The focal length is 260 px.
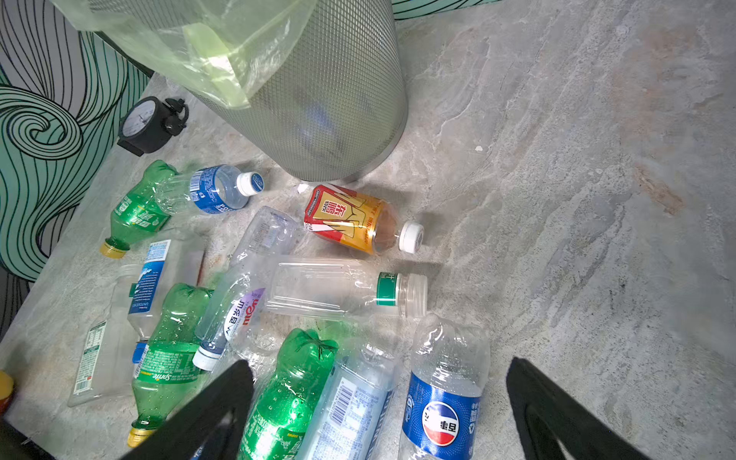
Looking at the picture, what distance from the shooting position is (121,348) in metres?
0.320

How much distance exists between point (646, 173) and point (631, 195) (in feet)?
0.090

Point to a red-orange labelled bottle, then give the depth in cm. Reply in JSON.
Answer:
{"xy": [355, 219], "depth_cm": 27.1}

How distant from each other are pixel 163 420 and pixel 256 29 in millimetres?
384

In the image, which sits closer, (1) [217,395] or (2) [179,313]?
(1) [217,395]

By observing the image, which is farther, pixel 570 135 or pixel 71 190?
pixel 71 190

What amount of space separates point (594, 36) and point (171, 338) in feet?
2.011

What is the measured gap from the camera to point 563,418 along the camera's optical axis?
6.7cm

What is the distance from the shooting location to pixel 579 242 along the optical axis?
252 millimetres

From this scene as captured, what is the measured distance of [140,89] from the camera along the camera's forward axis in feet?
2.257

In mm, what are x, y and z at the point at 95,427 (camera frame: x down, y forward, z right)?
(253, 348, -380)

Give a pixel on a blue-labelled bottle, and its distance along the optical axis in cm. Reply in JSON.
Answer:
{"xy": [442, 398], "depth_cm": 19.3}

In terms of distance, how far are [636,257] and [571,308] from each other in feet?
0.240

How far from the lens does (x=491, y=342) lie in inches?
9.68

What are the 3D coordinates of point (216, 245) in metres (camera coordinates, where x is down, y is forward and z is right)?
(0.028, 0.398, -0.249)

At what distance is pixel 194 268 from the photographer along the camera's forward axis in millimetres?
374

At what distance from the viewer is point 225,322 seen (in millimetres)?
286

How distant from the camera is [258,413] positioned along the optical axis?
8.99 inches

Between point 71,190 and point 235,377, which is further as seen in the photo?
point 71,190
